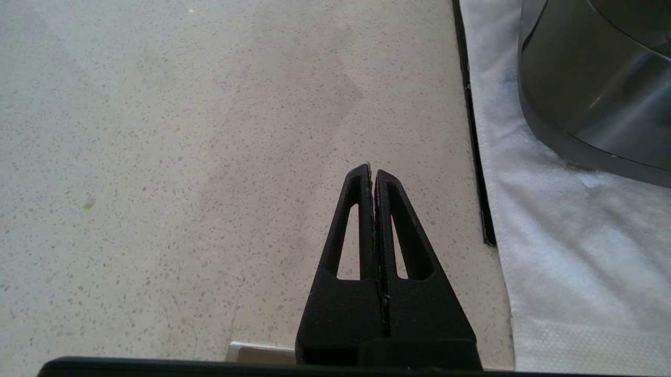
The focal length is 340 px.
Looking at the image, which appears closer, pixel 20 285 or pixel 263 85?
pixel 20 285

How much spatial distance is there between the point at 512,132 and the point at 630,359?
22.2 cm

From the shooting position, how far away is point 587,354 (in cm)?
26.5

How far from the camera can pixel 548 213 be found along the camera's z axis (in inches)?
12.58

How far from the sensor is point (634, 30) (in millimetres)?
218

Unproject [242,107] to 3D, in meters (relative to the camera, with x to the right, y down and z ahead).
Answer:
(-0.105, -0.096, 0.384)

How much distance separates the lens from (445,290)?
0.271 feet

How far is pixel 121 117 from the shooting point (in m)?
0.37

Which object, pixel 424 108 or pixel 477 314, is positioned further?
pixel 424 108

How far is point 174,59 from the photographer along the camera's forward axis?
1.375 feet

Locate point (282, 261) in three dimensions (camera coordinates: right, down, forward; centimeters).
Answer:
(-4.6, 6.0, 29.6)

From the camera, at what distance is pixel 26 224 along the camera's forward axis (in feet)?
1.00

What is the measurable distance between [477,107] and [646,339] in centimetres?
25.5

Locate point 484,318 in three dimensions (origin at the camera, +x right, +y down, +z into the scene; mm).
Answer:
(122, 104, 280)

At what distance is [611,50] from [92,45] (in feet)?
1.77

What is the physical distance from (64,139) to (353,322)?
40.9cm

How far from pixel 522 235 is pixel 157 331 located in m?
0.32

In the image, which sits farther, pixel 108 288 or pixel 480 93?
pixel 480 93

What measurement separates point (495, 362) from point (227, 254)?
23.5 cm

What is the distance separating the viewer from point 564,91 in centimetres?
27.7

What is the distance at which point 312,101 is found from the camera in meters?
0.39
